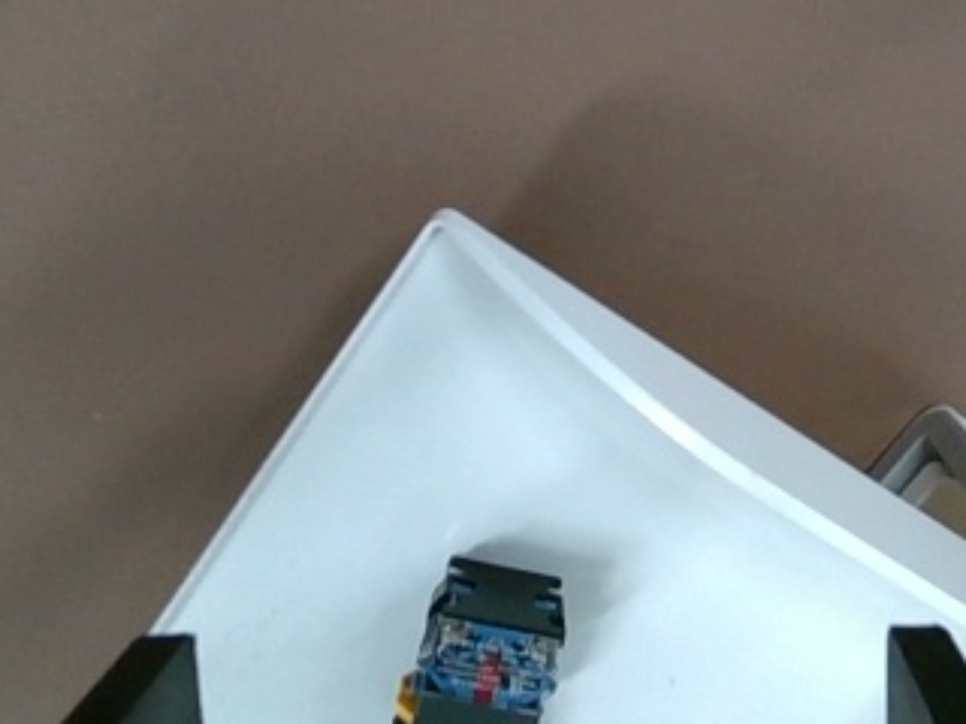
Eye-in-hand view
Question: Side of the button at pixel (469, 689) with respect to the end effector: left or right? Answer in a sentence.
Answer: To grasp the button at pixel (469, 689), the jaws have to slide left.

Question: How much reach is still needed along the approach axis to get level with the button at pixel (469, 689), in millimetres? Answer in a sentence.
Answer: Looking down the gripper's axis, the fingertips are behind the button at pixel (469, 689) by 131 millimetres.

